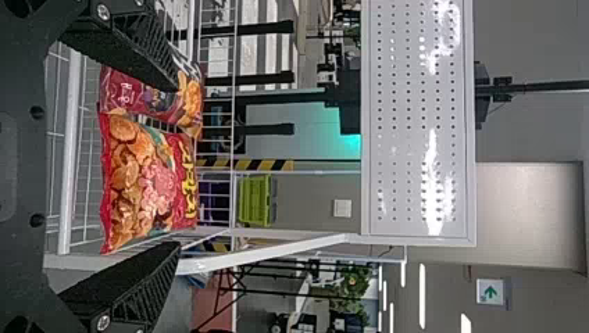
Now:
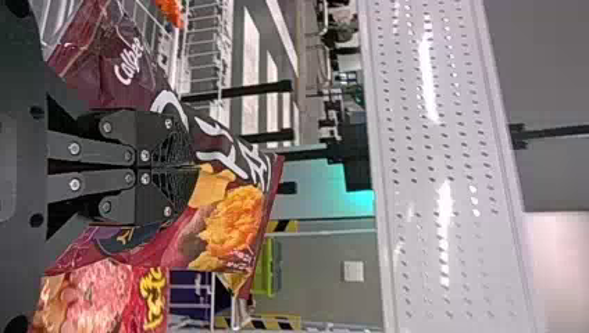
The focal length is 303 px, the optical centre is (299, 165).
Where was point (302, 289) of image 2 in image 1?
[295, 222]
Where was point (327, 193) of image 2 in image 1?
[323, 136]
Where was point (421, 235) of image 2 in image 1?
[394, 160]
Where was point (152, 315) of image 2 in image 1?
[190, 209]
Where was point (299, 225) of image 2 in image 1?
[295, 165]
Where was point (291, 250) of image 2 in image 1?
[287, 187]
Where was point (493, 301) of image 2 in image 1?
[441, 209]
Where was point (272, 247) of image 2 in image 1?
[270, 184]
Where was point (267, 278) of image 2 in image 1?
[264, 210]
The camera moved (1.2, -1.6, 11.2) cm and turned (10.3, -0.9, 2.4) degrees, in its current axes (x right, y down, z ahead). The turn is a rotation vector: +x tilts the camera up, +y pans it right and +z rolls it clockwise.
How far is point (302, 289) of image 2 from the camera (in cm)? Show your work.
Same point in image 1: (295, 222)
Lens distortion: small
Without the rotation = (295, 222) rotated by (-10.3, 0.9, -2.4) degrees = (303, 281)
Disparity in y = 281 - 289 = -8 px, too small to triangulate
Estimated depth ≈ 204.6 cm
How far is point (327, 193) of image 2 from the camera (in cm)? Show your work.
Same point in image 1: (323, 136)
Lens distortion: small
Without the rotation = (323, 136) rotated by (-10.3, 0.9, -2.4) degrees = (328, 190)
Disparity in y = 190 - 193 = -3 px, too small to triangulate
Estimated depth ≈ 217.0 cm
